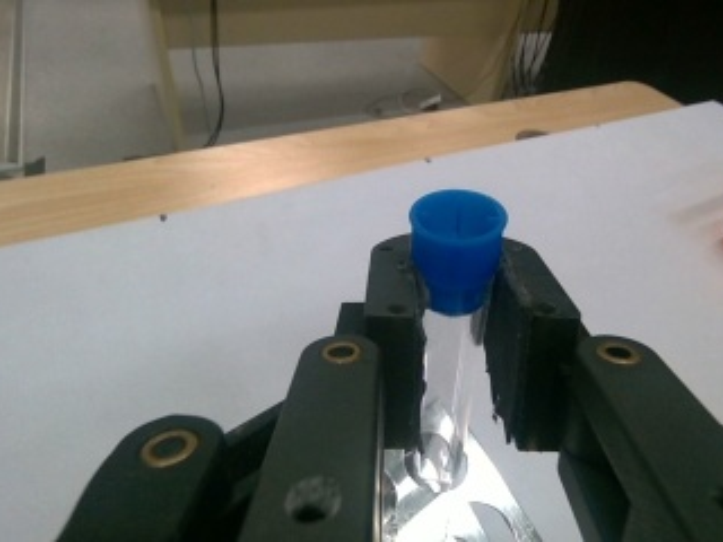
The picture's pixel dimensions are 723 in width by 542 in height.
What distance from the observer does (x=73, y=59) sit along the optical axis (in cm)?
204.1

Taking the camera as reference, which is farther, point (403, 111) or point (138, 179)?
point (403, 111)

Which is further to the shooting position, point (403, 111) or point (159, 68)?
point (403, 111)

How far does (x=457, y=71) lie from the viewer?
194.8 cm

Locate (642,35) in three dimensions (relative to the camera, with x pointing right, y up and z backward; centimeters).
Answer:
(72.2, 60.7, -119.8)

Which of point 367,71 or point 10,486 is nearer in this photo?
point 10,486

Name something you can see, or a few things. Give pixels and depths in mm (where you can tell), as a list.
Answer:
- blue cap (459, 249): 90 mm
- steel rack (486, 520)

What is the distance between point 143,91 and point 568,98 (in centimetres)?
176.6

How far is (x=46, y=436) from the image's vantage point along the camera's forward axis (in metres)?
0.213

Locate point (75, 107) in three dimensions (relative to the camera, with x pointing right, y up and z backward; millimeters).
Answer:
(-986, 568, -1769)

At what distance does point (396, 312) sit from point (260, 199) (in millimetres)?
275

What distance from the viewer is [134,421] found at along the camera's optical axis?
0.220 meters

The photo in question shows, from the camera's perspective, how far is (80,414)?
0.726ft

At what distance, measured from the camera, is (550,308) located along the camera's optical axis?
7.8 cm

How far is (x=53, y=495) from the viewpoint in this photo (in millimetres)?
197

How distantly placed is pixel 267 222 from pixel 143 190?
4.39 inches

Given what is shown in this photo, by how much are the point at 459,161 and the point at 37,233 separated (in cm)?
30.2

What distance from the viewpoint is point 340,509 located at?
4.8 cm
